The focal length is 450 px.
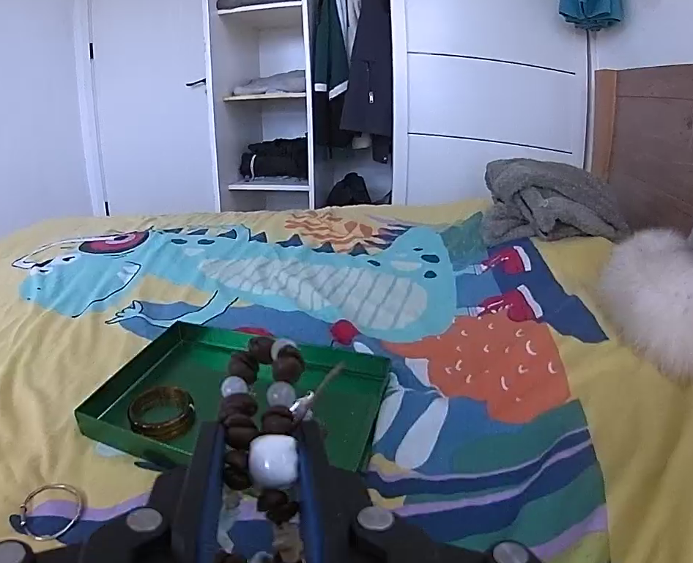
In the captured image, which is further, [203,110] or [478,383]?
[203,110]

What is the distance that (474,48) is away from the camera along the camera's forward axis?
1397 millimetres

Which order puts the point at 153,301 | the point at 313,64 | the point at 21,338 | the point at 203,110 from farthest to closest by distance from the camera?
1. the point at 203,110
2. the point at 313,64
3. the point at 153,301
4. the point at 21,338

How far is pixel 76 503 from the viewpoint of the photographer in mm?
325

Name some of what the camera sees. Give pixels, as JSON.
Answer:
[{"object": "beaded bracelet", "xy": [267, 407]}]

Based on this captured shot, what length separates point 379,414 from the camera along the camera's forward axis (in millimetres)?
455

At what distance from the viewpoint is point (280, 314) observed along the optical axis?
670 millimetres

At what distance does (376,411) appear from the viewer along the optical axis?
44.1 cm

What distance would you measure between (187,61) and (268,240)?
1639 mm

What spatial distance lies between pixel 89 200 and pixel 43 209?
394mm

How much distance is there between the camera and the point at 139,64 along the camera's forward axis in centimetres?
211.0

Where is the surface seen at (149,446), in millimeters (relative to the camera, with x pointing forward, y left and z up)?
(376, 183, -157)

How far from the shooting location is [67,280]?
78.3 centimetres

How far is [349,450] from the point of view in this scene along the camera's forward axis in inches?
16.84

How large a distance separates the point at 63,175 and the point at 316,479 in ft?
9.00

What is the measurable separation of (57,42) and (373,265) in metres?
2.42

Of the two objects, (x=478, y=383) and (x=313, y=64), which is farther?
(x=313, y=64)

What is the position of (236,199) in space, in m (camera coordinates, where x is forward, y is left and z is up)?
(1.896, 0.468, 0.360)
